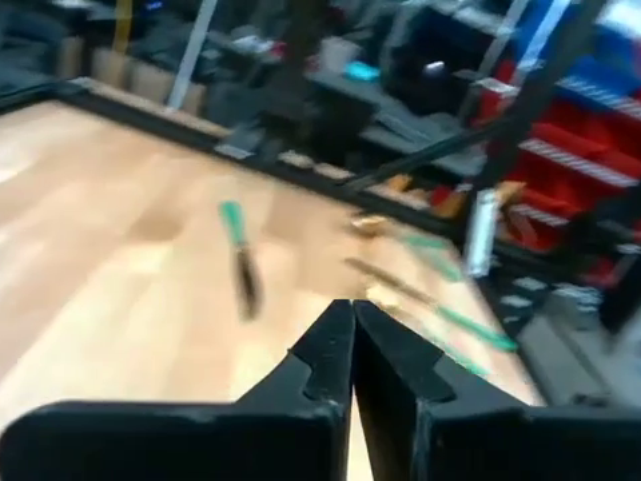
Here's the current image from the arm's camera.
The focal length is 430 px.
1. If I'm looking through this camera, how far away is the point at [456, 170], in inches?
42.7 inches.
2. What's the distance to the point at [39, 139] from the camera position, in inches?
21.2 inches.
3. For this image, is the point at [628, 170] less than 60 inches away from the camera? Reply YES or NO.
NO.
